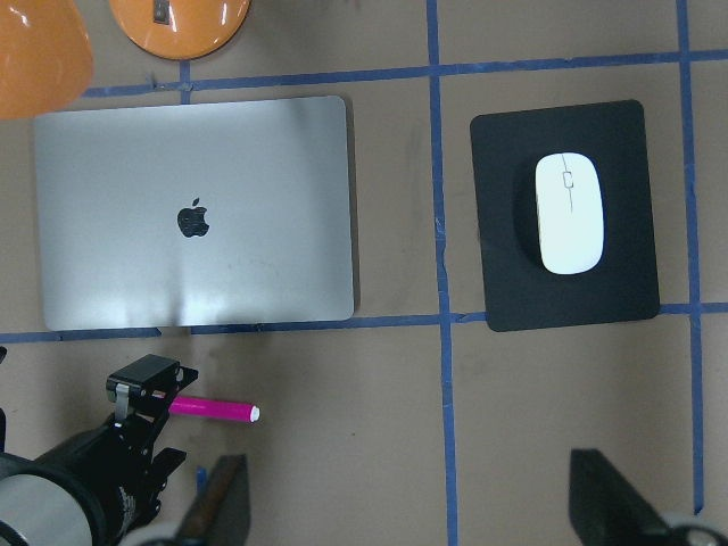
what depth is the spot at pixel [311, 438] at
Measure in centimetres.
51.0
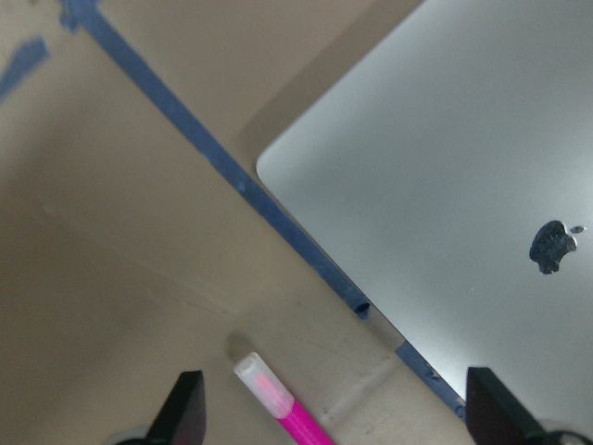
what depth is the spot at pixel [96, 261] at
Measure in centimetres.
20.5
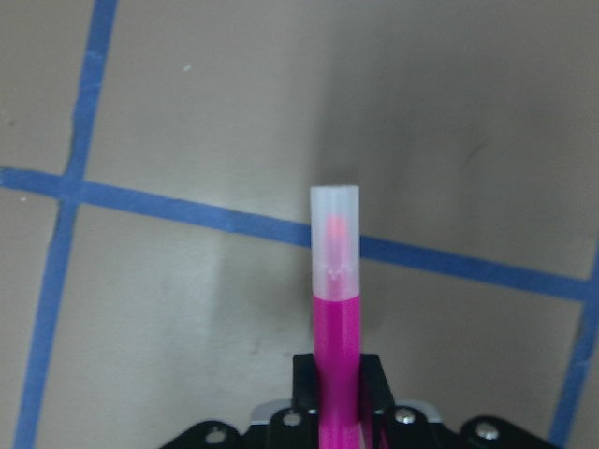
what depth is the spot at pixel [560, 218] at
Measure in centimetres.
19.5
